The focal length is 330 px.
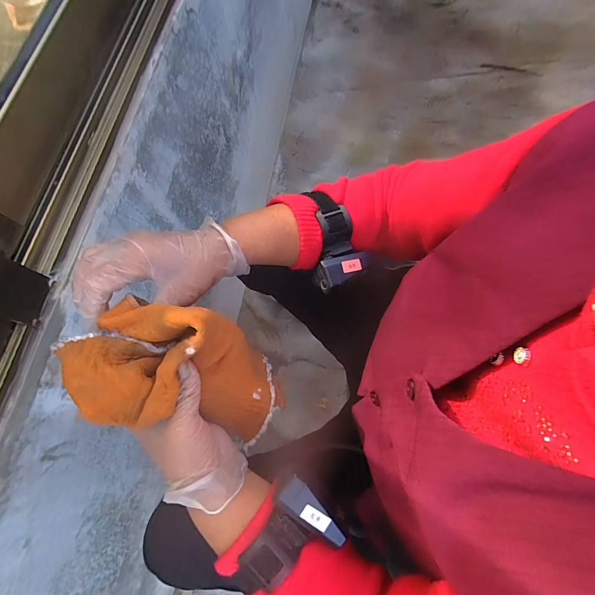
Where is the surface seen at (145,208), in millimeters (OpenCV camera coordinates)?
(-214, -124, 462)

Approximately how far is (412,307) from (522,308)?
106mm

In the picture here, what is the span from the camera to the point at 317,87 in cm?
116.4

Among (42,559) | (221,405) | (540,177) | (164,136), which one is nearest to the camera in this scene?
(540,177)

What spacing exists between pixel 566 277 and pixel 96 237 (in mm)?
435

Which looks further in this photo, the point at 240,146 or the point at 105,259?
the point at 240,146

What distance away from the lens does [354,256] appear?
1.175 ft

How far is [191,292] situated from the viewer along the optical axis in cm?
28.6

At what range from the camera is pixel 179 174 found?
20.86 inches

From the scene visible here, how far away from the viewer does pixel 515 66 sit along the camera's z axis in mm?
1157

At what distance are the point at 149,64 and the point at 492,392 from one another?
0.54 metres

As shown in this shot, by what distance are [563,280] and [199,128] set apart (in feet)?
1.90

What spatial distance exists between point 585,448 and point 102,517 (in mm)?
567

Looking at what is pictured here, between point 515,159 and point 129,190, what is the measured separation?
41.9 centimetres

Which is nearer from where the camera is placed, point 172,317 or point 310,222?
point 172,317

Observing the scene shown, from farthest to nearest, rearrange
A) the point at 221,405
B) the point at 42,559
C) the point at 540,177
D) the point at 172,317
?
1. the point at 42,559
2. the point at 221,405
3. the point at 172,317
4. the point at 540,177

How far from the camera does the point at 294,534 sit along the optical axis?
27.1cm

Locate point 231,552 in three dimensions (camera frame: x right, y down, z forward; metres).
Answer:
(-0.052, 0.200, 0.259)

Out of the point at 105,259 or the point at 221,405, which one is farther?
the point at 221,405

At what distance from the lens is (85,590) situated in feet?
1.47

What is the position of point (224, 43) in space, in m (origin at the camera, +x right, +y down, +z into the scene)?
(-0.134, -0.468, 0.606)

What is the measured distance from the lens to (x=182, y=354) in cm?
24.4

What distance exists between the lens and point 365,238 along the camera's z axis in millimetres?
361
